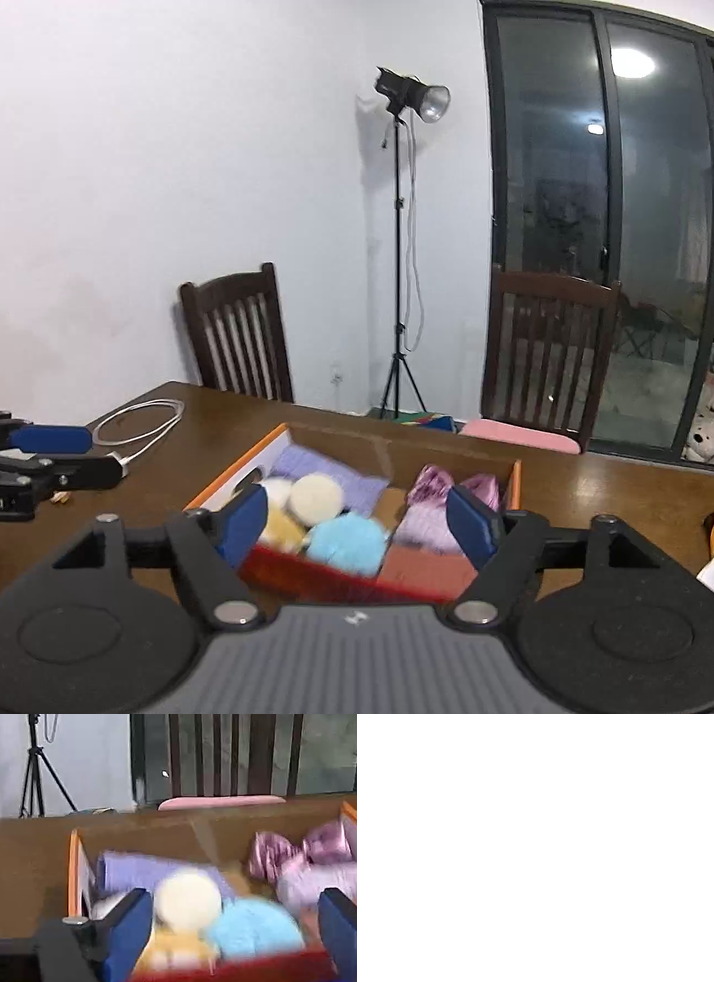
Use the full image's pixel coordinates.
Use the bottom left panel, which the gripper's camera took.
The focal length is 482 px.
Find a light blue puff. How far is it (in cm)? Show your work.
Pixel: (255, 926)
Opposite edges: (202, 934), (294, 919)
Span in the image = √((294 - 202)² + (934 - 919)²) = 93 px
Real span ≈ 8.9 cm
Depth = focal length × real span / span in the image = 482 × 8.9 / 93 = 46.1 cm
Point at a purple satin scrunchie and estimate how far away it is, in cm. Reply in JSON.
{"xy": [297, 850], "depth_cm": 55.0}
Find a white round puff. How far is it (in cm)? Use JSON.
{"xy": [189, 897], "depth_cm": 43.7}
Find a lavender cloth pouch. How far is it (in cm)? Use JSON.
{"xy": [136, 870], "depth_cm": 45.6}
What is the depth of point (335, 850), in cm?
53.6
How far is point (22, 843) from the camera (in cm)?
60.4
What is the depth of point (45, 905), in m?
0.49
